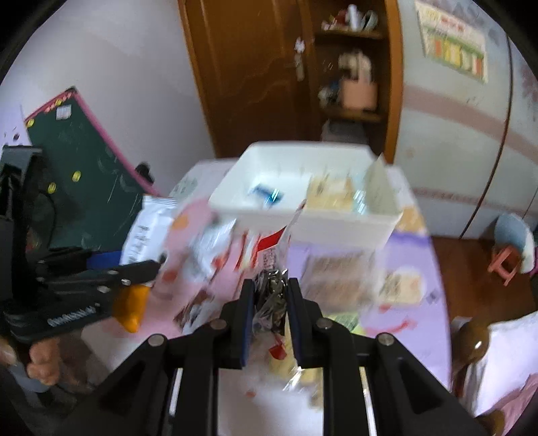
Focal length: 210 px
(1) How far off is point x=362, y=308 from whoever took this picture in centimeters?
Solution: About 22.1 centimeters
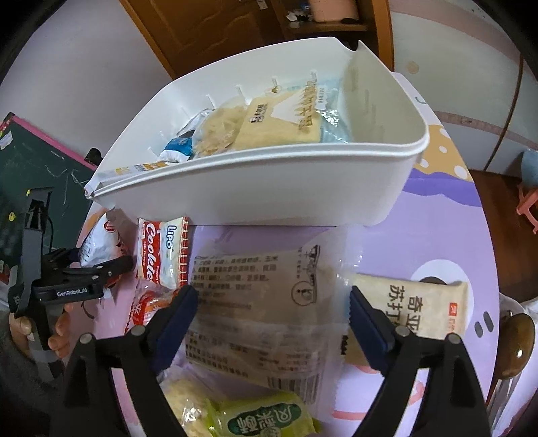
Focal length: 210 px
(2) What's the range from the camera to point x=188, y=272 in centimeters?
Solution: About 17.4 centimeters
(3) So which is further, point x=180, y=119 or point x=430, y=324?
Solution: Point x=180, y=119
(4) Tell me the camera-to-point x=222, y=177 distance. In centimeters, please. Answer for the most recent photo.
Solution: About 10.6 centimeters
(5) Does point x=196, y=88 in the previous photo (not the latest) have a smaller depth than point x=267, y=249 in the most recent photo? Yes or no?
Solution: No
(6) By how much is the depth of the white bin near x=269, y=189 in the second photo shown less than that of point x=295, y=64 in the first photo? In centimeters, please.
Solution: 92.9 centimeters
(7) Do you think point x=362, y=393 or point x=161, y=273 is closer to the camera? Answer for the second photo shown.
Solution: Point x=362, y=393
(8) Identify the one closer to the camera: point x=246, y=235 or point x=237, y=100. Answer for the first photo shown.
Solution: Point x=246, y=235
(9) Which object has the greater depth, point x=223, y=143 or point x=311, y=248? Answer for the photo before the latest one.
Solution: Point x=223, y=143
